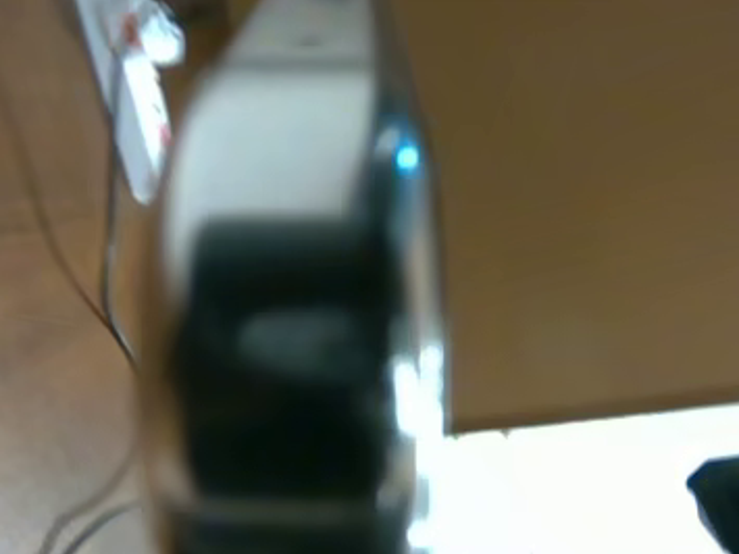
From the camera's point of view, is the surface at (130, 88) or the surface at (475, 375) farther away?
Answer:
The surface at (475, 375), it's more distant.
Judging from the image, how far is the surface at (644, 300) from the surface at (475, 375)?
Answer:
9.3 in
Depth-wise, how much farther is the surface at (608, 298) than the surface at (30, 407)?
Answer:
My estimate is 20.1 in.
